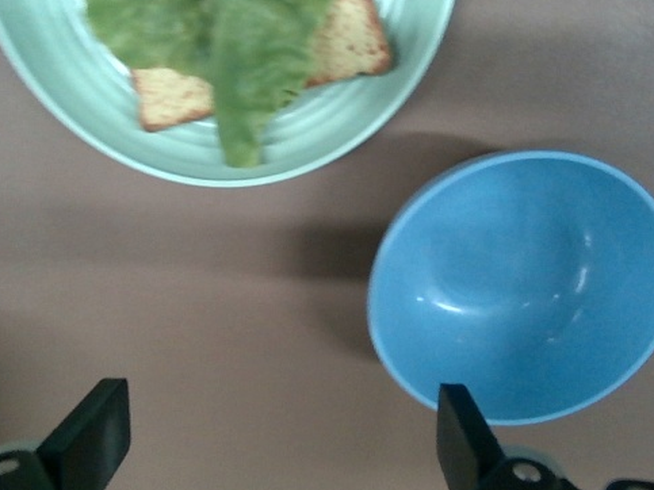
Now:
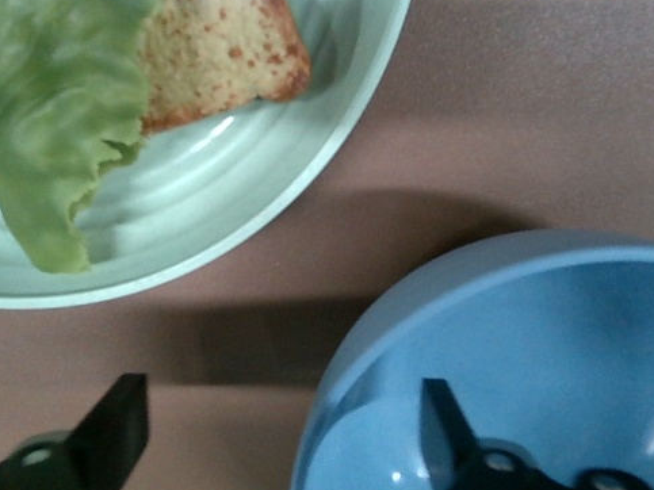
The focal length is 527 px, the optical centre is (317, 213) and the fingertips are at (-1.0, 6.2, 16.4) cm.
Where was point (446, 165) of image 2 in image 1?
[458, 119]
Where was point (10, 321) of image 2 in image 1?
[201, 194]
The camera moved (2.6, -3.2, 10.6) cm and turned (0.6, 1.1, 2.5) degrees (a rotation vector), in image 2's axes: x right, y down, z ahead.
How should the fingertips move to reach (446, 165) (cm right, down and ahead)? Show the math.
Same point in image 1: (458, 119)
Lens distortion: small
Without the rotation = (458, 119) rotated by (-0.6, -1.1, -2.5) degrees = (443, 119)
Parallax in y = 119 - 165 = -46 px
Pixels from centre = 119 - 213 = -94 px
Depth = (focal length · move down - pixels from centre · move ahead) / parallax = (527 · (-3.2) - (-94) · 10.6) / (-46) = (-1686.4 - (-996.4)) / (-46) = -690 / (-46) = 15.0 cm
Right of the camera = (x - centre x) · depth / focal length = (446 - 317) · 15.0 / 527 = 3.7 cm
Down from the camera = (y - centre y) · depth / focal length = (165 - 213) · 15.0 / 527 = -1.4 cm
From the fingertips = (right, down, depth) - fingertips = (3.7, -1.4, 15.0) - (-1.0, 6.2, 16.4) = (4.7, -7.6, -1.4) cm
If I closed now, would that point be between the fingertips? no
